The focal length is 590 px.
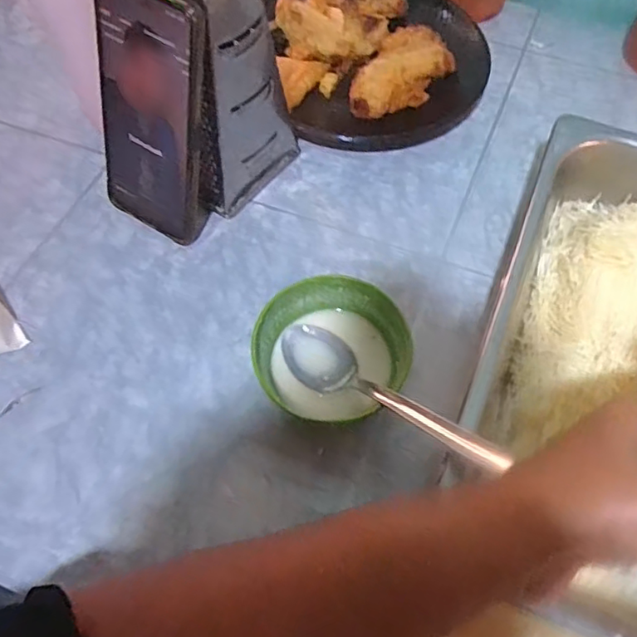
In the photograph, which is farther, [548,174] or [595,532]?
[548,174]

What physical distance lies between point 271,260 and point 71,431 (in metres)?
0.172

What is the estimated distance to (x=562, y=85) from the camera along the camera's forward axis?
51.2cm

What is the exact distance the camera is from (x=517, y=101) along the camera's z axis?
0.503m

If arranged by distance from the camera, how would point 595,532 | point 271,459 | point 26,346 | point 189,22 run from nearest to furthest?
point 595,532, point 189,22, point 271,459, point 26,346

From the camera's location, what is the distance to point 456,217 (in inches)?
17.45

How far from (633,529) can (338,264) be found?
265 mm

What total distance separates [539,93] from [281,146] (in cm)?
24.2

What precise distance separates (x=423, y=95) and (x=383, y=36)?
0.254 ft

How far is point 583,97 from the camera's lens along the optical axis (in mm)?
504

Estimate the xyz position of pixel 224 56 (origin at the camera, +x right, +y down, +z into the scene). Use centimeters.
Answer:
(-5.7, -15.9, 35.4)

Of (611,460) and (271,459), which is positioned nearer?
(611,460)

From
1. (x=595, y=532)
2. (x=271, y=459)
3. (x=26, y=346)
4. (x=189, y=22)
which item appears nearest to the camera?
(x=595, y=532)

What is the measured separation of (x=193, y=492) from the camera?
357mm

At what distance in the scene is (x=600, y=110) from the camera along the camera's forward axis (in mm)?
495

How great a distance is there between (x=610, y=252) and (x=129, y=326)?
321 mm

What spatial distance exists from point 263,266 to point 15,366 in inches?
6.89

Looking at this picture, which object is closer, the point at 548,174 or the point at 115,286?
the point at 548,174

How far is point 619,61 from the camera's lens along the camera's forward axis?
1.724ft

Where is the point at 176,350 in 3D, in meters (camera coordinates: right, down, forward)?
(-0.096, 0.022, 0.401)

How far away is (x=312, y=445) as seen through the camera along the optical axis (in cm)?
36.4

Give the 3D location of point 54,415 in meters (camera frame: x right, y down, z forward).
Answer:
(-0.165, 0.060, 0.377)

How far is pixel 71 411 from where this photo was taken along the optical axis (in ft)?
1.242
